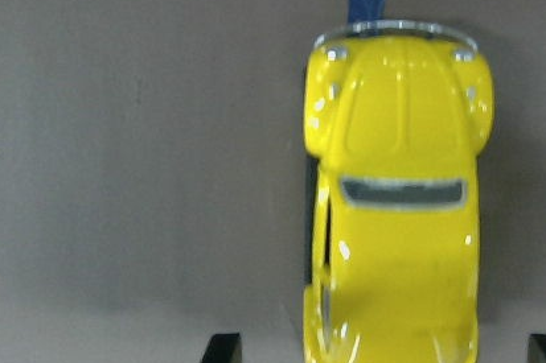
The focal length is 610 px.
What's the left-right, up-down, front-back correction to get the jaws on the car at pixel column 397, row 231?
Roughly 0.2 cm right, 3.9 cm up and 1.7 cm back.
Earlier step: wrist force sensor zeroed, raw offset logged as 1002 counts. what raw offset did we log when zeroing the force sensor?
The logged raw offset was 1002 counts.
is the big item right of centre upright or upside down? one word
Upright
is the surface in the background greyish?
Yes, the background surface is greyish.
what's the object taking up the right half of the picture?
It's a yellow toy car.
